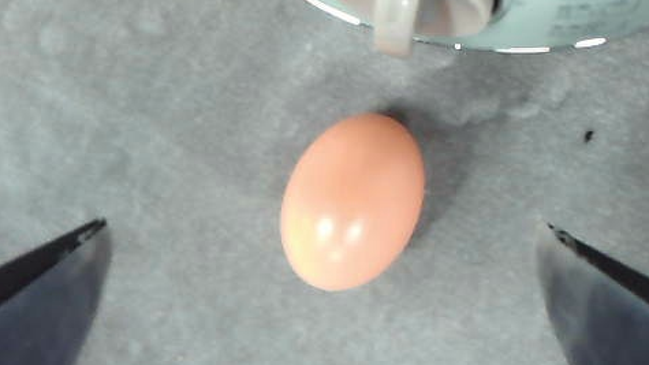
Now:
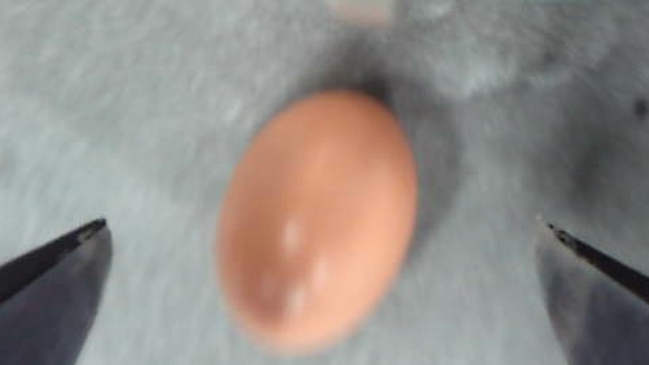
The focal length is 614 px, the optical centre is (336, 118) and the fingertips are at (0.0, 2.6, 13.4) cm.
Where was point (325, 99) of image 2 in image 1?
[363, 118]
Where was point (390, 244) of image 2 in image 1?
[402, 226]
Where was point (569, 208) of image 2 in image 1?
[536, 207]
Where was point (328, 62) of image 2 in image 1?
[363, 96]
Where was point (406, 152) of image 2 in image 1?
[418, 161]
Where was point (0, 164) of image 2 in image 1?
[116, 166]
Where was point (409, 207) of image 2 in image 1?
[417, 200]
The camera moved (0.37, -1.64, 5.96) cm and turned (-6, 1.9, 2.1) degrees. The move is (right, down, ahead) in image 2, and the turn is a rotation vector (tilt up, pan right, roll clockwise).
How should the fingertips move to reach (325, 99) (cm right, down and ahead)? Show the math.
In image 1: (363, 118)
Lens distortion: small
With the camera's turn undone = (363, 118) rotated by (6, -1.9, -2.1) degrees = (342, 53)
Shift in y = 53 - 99 = -46 px
Pixels from centre = 53 - 118 = -65 px
Depth = (focal length * move down - pixels from centre * move ahead) / shift = (614 * (-1.64) - (-65) * 5.96) / (-46) = (-1006.96 - (-387.4)) / (-46) = -619.56 / (-46) = 13.5 cm
Right of the camera = (x - centre x) * depth / focal length = (325 - 336) * 13.5 / 614 = -0.2 cm
Down from the camera = (y - centre y) * depth / focal length = (99 - 118) * 13.5 / 614 = -0.4 cm
Offset = (right, down, depth) - fingertips = (-0.2, -0.4, 13.5) - (0.0, 2.6, 13.4) = (-0.2, -3.0, 0.1) cm
If I closed now, would that point be between the fingertips? no
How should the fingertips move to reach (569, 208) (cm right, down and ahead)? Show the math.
In image 1: (536, 207)
Lens distortion: small
With the camera's turn undone = (536, 207) rotated by (6, -1.9, -2.1) degrees = (514, 135)
Shift in y = 135 - 208 = -73 px
Pixels from centre = 135 - 118 = 17 px
Depth = (focal length * move down - pixels from centre * move ahead) / shift = (614 * (-1.64) - 17 * 5.96) / (-73) = (-1006.96 - 101.32) / (-73) = -1108.28 / (-73) = 15.2 cm
Right of the camera = (x - centre x) * depth / focal length = (569 - 336) * 15.2 / 614 = 5.8 cm
Down from the camera = (y - centre y) * depth / focal length = (208 - 118) * 15.2 / 614 = 2.2 cm
Offset = (right, down, depth) - fingertips = (5.8, 2.2, 15.2) - (0.0, 2.6, 13.4) = (5.8, -0.4, 1.8) cm
If I closed now, would that point be between the fingertips? no
